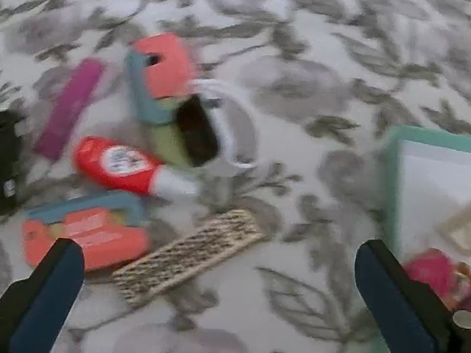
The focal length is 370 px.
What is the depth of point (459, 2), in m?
0.317
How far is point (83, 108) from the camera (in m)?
0.241
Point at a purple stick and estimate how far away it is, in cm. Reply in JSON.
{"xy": [73, 110], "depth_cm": 23.2}
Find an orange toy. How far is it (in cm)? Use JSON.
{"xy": [91, 235], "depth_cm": 18.0}
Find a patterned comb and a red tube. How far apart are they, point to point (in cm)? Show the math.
Patterned comb: pixel (189, 259), depth ≈ 18.1 cm
Red tube: pixel (124, 166), depth ≈ 20.1 cm
Gap in the image plane ≈ 6.0 cm
Depth gap = 20.1 - 18.1 = 2.0 cm
Distance = sqrt(gap in the image plane^2 + depth gap^2) = sqrt(6.0^2 + 2.0^2) = 6.3 cm
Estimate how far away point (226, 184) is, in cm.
21.8
